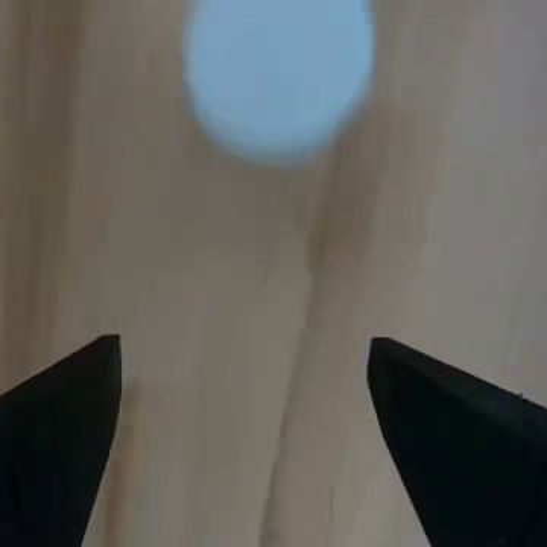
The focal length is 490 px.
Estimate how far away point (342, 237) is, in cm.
20.8
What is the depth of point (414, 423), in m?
0.088
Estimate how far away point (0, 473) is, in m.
0.055
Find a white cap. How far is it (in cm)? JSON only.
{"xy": [278, 75], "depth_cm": 10.8}
